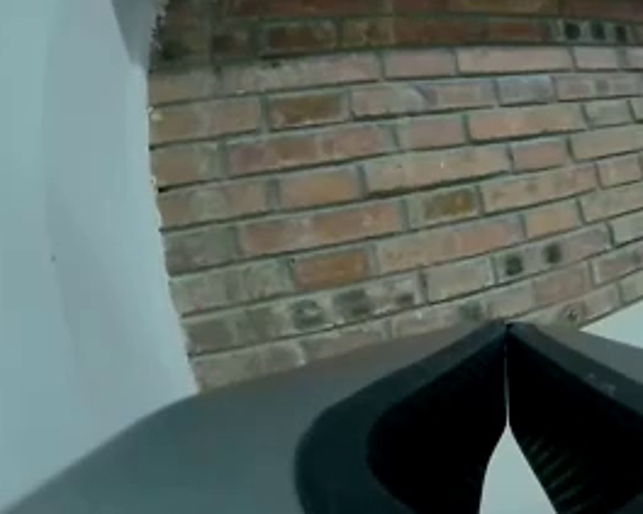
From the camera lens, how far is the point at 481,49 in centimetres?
50.7

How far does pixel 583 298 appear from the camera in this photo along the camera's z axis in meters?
0.554

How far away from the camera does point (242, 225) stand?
56.9 centimetres

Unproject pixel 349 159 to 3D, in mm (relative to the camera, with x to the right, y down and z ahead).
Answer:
(36, -141, 546)

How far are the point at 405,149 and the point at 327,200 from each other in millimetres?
139

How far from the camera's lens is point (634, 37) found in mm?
474

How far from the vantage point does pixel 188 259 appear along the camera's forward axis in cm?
58.2

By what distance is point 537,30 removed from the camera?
493 mm

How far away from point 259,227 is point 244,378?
0.728ft

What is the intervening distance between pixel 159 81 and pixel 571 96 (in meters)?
0.697

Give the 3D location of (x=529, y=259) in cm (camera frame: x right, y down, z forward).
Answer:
(33.2, 1.9, 54.9)

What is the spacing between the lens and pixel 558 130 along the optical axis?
517 mm

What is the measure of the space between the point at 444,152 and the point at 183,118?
1.308ft

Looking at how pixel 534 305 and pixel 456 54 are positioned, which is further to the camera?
pixel 534 305

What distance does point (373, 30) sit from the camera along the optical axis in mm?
517

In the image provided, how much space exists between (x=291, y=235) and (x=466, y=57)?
1.304 ft

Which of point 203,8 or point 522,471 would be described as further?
point 203,8

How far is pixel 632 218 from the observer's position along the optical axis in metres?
0.529

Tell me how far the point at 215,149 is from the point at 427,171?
31.6 cm

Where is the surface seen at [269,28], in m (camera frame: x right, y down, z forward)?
(-0.106, -0.339, 0.530)

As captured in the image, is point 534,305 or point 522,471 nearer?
point 522,471
